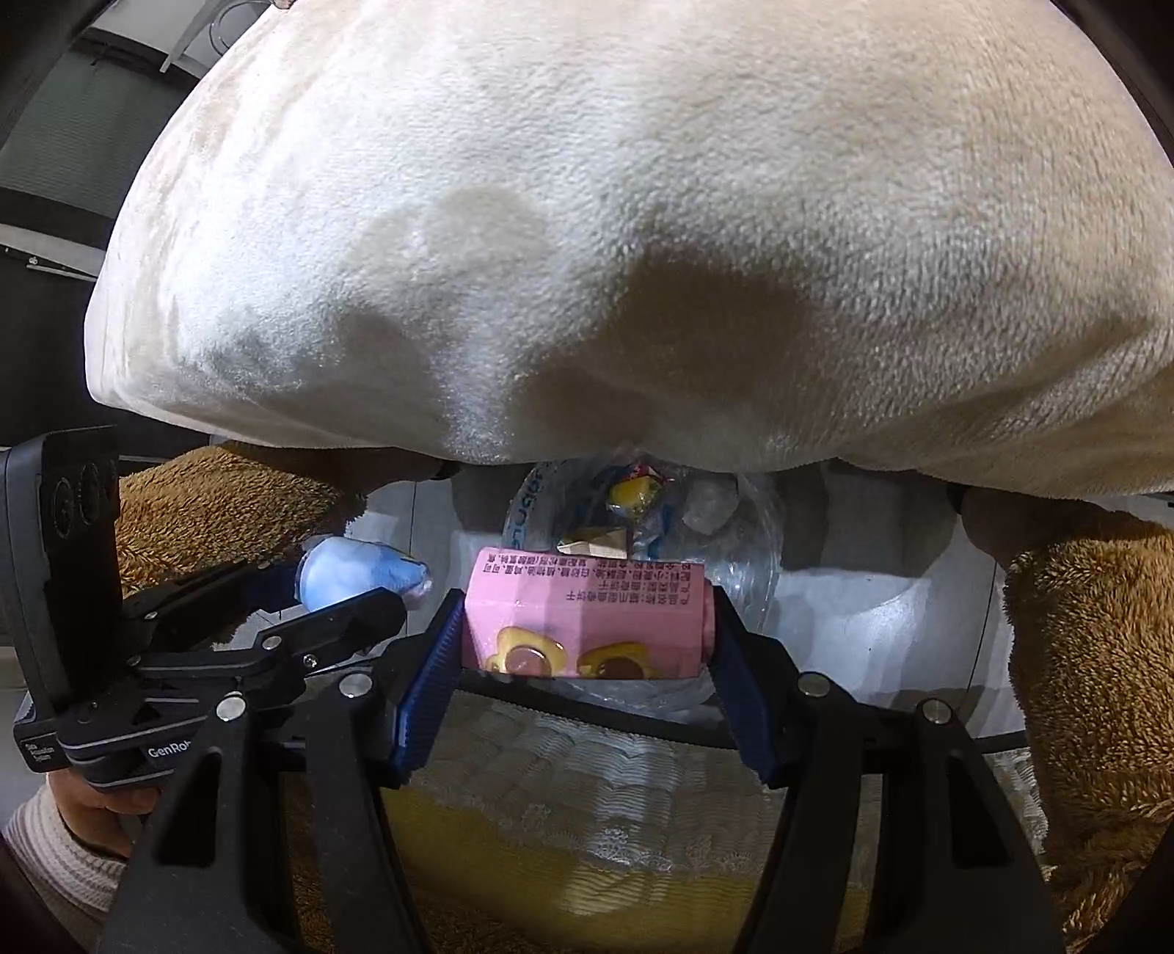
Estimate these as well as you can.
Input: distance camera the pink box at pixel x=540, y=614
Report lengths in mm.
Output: around 102 millimetres
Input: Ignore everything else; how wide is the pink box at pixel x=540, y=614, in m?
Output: around 0.029 metres
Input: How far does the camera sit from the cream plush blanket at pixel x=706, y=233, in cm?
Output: around 5.4 centimetres
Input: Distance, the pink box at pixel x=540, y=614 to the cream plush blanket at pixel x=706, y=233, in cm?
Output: around 8.5 centimetres
